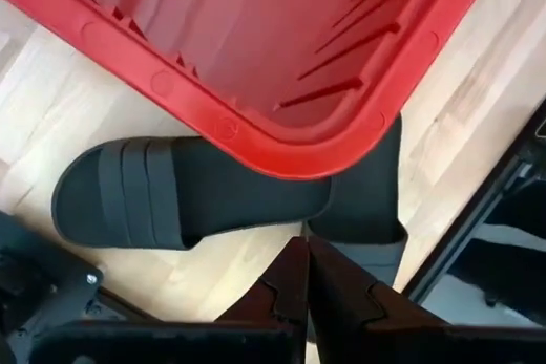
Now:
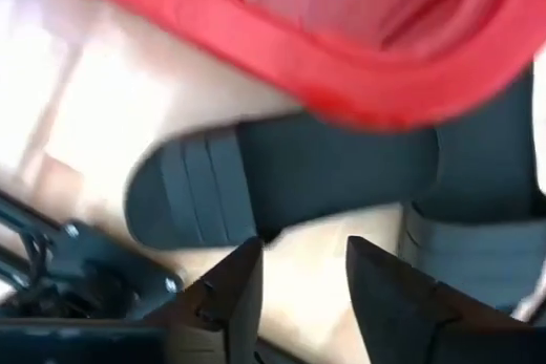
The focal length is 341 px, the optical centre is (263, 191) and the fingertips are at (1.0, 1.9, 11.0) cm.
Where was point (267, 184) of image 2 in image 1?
[193, 196]
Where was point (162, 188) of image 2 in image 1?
[96, 187]
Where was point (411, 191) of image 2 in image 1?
[307, 214]
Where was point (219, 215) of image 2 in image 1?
[149, 219]
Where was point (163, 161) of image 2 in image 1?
[100, 161]
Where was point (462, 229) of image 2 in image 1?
[345, 246]
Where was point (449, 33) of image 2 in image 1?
[327, 125]
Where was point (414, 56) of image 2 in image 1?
[307, 135]
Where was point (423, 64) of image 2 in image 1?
[311, 142]
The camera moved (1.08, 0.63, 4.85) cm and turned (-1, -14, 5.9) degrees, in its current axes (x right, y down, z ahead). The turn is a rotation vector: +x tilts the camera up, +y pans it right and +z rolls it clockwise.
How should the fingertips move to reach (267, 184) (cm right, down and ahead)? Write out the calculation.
Match in image 1: (193, 196)
Lens distortion: small, but the shift is too small to rely on once the turn is undone
Depth by eye ≈ 26.3 cm
Right of the camera = (x - centre x) × depth / focal length = (267 - 263) × 26.3 / 341 = 0.3 cm
Down from the camera = (y - centre y) × depth / focal length = (184 - 191) × 26.3 / 341 = -0.5 cm
From the fingertips = (right, down, depth) - fingertips = (0.3, -0.5, 26.3) - (1.0, 1.9, 11.0) = (-0.7, -2.4, 15.3) cm
Between the fingers? no
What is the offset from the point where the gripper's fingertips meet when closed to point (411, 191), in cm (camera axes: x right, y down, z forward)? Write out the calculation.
Match in image 1: (307, 214)
Lens distortion: small, but the shift is too small to rely on once the turn is undone
Depth by eye ≈ 24.8 cm
Right of the camera = (x - centre x) × depth / focal length = (411 - 263) × 24.8 / 341 = 10.8 cm
Down from the camera = (y - centre y) × depth / focal length = (191 - 191) × 24.8 / 341 = 0.0 cm
From the fingertips = (right, down, depth) - fingertips = (10.8, 0.0, 24.8) - (1.0, 1.9, 11.0) = (9.8, -1.9, 13.8) cm
Between the fingers? no
